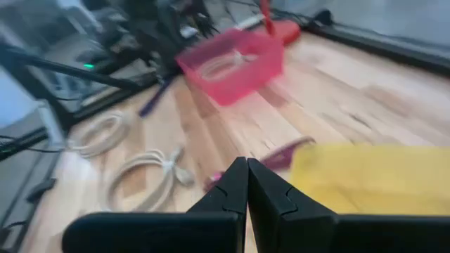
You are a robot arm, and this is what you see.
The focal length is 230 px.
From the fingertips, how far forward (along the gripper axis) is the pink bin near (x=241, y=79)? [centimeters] 36.4 cm or so.
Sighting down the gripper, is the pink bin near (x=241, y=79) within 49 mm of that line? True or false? True.
